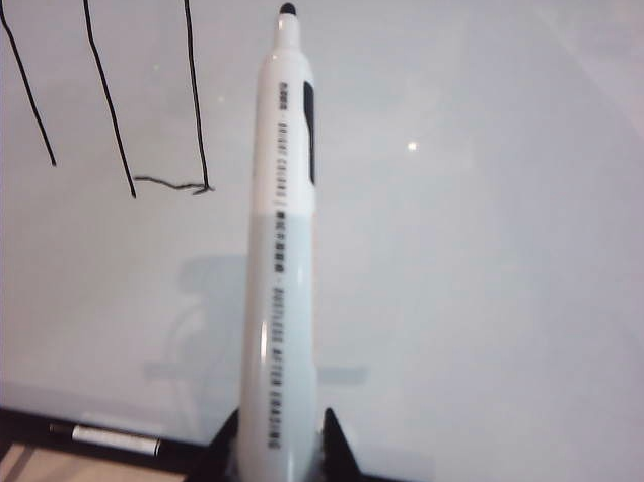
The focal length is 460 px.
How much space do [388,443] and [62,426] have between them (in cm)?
39.5

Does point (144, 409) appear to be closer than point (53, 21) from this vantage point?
No

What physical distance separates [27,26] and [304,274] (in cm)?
23.9

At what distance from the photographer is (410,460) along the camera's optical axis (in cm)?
49.7

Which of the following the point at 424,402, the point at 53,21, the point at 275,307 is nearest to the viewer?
the point at 275,307

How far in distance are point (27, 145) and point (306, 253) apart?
27.5 centimetres

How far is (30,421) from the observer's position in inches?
22.40

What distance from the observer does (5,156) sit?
301 millimetres

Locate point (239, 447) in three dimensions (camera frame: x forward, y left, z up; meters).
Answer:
(0.082, 0.014, -0.036)

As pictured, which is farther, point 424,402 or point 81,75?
point 424,402

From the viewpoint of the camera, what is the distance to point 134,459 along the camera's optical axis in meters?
0.552

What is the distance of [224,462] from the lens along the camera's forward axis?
0.082 meters

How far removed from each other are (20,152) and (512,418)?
43.6cm

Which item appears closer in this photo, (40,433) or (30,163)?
(30,163)

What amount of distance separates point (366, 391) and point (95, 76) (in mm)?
326

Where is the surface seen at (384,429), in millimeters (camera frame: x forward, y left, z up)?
(462, -63, -189)

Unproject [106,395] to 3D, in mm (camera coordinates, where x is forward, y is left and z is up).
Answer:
(511, 235, -169)

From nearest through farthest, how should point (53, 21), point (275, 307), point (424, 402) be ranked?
1. point (275, 307)
2. point (53, 21)
3. point (424, 402)

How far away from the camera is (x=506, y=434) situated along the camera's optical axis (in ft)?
1.420

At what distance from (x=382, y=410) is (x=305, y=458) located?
1.262 feet

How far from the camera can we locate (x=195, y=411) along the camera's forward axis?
0.503m

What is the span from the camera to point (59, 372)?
49.2 cm

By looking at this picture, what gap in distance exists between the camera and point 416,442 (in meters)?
0.468
